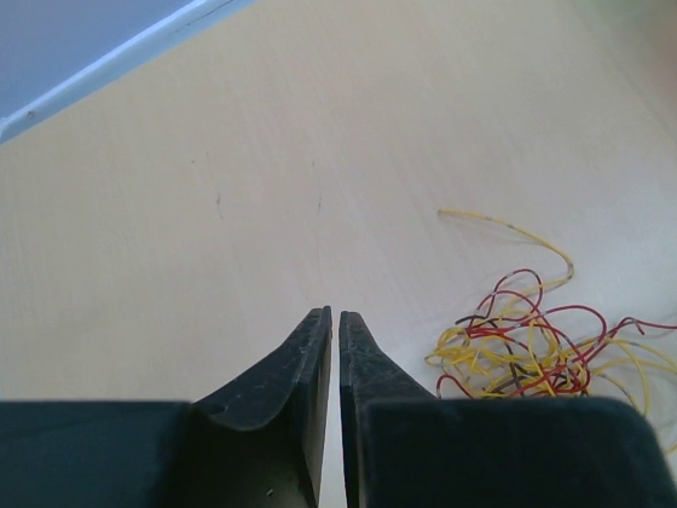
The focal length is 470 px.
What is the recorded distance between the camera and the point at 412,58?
34.3 centimetres

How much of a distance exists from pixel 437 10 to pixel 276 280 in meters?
0.229

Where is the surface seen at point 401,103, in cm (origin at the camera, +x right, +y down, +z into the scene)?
(4.5, -10.6, 33.5)

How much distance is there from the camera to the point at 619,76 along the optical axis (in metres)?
0.298

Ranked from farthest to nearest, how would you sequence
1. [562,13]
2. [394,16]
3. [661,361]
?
[394,16], [562,13], [661,361]

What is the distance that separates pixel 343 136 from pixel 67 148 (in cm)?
24.7

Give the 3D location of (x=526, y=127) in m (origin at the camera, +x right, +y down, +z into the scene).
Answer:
(0.123, -0.082, 0.306)

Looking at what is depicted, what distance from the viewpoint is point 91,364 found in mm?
347

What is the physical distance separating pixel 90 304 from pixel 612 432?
15.37 inches

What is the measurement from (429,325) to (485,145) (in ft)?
0.408

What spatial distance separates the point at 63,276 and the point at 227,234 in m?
0.144

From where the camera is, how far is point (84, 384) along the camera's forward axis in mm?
344

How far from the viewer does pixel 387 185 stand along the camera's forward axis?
32.1 centimetres

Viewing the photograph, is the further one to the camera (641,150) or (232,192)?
(232,192)

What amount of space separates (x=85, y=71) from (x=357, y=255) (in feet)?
1.055

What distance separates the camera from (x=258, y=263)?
0.332 meters

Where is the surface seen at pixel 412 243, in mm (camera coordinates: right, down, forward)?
(48, -7, 305)

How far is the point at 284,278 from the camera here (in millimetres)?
323

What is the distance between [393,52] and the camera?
348mm

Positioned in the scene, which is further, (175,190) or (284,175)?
(175,190)

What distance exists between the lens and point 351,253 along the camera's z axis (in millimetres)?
315

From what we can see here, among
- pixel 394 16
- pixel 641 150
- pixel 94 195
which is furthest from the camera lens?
pixel 94 195
